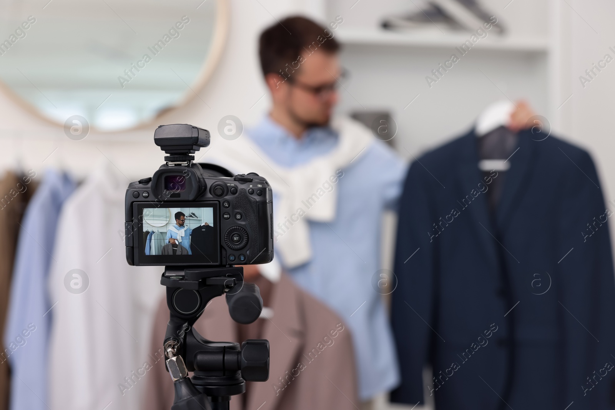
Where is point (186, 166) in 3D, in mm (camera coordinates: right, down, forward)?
(-119, -38, 471)

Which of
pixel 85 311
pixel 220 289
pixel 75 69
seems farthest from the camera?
pixel 75 69

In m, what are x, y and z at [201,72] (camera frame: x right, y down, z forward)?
(-0.30, -0.38, 1.37)

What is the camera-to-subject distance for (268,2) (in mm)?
1430

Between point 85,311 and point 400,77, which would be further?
point 400,77

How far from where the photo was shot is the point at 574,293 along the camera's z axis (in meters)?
1.14

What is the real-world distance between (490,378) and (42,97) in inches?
54.4

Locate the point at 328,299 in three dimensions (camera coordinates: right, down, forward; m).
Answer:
(0.05, 0.24, 1.21)

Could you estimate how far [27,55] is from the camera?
1312 millimetres

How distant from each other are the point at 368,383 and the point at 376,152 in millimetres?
592

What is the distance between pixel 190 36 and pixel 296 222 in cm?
63

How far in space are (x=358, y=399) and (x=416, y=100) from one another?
938 mm

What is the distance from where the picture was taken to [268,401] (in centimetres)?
100

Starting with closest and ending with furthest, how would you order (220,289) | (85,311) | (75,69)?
(220,289), (85,311), (75,69)

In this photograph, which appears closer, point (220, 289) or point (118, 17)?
point (220, 289)

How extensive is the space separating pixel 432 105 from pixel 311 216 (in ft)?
2.15

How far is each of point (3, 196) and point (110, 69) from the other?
0.44m

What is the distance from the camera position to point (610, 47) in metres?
1.59

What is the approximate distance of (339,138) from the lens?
4.15ft

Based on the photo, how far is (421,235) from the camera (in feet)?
3.96

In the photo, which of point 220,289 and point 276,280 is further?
point 276,280

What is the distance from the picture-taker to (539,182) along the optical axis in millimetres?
1181

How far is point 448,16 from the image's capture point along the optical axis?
1465 millimetres
